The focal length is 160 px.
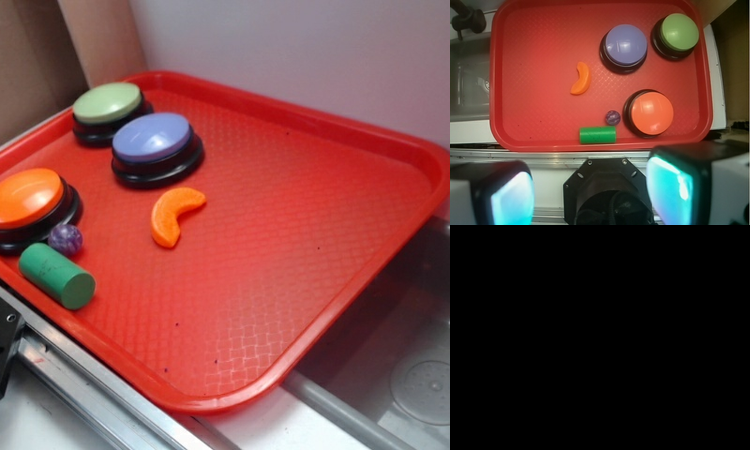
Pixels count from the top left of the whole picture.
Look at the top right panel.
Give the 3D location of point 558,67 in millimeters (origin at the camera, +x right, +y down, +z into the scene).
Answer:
(-63, -87, 287)

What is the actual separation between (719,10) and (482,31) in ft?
1.470

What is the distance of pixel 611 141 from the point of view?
267 mm

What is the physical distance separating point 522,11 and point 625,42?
21.5 cm

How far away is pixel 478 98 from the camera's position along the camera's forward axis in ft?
0.925

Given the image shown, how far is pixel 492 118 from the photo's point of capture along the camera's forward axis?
26.8 cm

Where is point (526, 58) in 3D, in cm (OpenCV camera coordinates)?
(-12.5, -10.7, 28.7)

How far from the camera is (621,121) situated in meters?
0.285

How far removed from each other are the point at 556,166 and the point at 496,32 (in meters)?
0.279

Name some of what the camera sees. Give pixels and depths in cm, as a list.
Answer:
- large domed orange button (651,113): 25.4 cm
- small orange crescent-shaped plastic segment (581,78): 28.0 cm
- red textured plastic tray (534,47): 28.8 cm

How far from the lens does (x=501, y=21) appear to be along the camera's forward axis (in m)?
0.286

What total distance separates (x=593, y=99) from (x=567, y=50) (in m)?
0.105

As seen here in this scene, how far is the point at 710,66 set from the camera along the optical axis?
30.1cm

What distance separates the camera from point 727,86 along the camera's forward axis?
0.301 metres

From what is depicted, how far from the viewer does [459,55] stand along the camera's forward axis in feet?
0.936
